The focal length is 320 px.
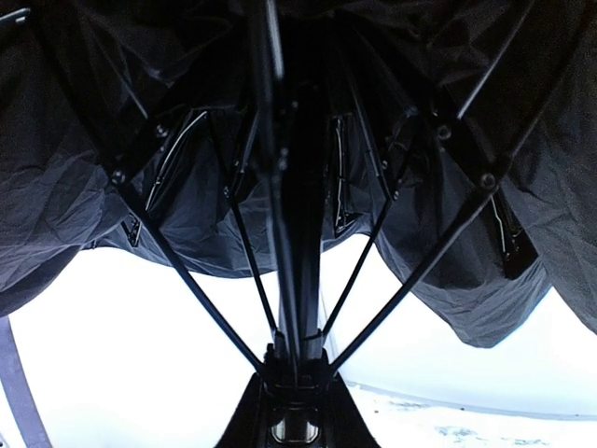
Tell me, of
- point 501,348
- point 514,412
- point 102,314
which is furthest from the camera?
point 102,314

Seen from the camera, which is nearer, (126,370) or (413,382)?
(126,370)

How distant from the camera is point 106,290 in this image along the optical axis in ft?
1.833

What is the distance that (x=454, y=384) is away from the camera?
0.579m

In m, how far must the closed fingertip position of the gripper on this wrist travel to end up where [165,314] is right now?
0.600

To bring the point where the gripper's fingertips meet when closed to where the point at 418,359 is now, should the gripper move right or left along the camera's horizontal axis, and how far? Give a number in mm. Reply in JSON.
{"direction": "right", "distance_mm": 292}

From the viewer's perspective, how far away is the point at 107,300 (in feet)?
1.834

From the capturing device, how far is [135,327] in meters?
0.582

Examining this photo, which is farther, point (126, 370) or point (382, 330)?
point (382, 330)

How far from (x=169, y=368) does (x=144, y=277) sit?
0.204 metres

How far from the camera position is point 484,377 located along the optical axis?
1.721ft

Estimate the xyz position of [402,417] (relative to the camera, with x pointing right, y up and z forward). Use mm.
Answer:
(224, -392, 536)

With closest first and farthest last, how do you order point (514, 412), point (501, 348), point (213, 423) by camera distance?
point (514, 412) → point (501, 348) → point (213, 423)

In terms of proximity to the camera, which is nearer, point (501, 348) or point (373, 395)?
point (501, 348)

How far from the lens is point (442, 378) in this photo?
23.77 inches

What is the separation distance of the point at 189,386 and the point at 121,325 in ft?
0.669

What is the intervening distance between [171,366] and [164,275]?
199 mm

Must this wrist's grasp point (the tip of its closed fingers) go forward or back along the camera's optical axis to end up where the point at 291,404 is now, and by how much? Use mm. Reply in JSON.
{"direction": "back", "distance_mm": 21}

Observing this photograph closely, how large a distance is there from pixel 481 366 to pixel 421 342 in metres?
0.154

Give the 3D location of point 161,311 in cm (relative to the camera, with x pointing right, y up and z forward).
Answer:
(-26.7, -18.5, 61.2)

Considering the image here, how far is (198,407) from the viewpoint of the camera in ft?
2.064

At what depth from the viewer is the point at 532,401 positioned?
424 millimetres

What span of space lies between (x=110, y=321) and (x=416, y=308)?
0.645 metres

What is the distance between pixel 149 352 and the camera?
1.939 ft

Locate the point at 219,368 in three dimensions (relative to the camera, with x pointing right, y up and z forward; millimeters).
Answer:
(-161, -331, 665)

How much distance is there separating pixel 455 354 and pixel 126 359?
27.16 inches

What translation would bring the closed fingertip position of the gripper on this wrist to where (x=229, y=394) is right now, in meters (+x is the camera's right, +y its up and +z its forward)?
(-0.146, -0.351, 0.575)
